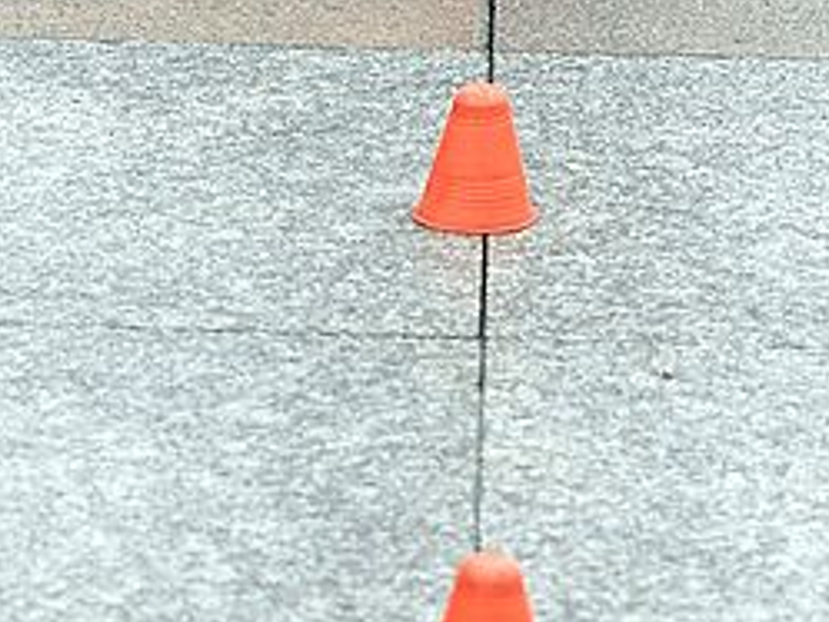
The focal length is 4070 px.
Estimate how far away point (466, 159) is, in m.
4.086
